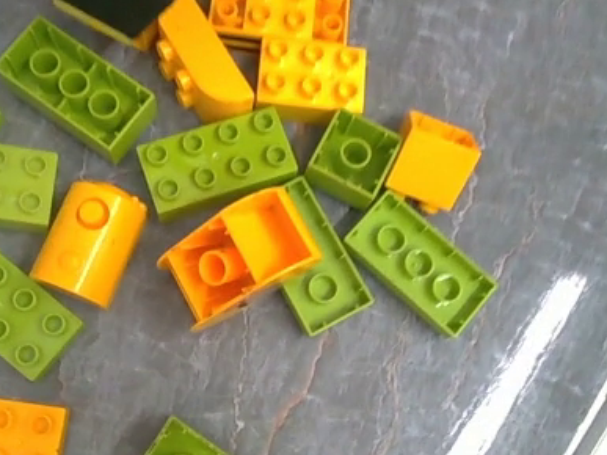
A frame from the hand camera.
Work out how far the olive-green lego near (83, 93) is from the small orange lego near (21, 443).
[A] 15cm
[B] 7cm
[A] 15cm
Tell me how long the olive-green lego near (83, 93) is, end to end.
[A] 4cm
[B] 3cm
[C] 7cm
[C] 7cm
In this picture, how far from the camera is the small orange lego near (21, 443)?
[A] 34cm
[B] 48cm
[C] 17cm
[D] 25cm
[D] 25cm
